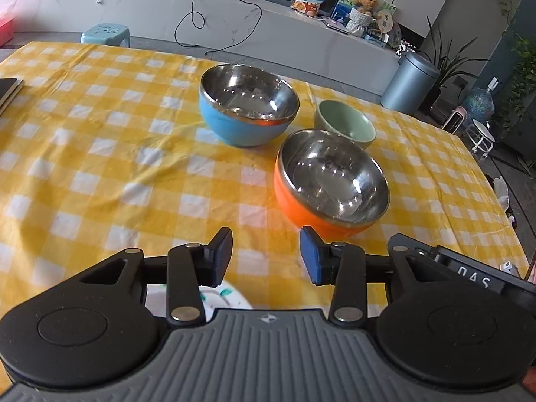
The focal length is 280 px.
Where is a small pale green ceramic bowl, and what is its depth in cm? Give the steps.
Pixel: (345, 124)
Edges: (315, 109), (376, 135)
Span in pixels = √((376 − 315)² + (135 − 109)²) = 66 px
Actual span ≈ 10.1 cm
Distance = focal length × actual span ÷ span in pixels = 280 × 10.1 ÷ 66 = 42.8 cm
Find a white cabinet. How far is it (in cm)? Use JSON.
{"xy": [229, 19], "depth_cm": 133.6}
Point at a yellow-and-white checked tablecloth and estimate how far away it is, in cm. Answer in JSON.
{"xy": [92, 157], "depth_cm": 27.6}
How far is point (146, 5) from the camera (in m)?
1.208
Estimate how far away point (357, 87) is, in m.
1.687
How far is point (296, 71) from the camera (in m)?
1.566
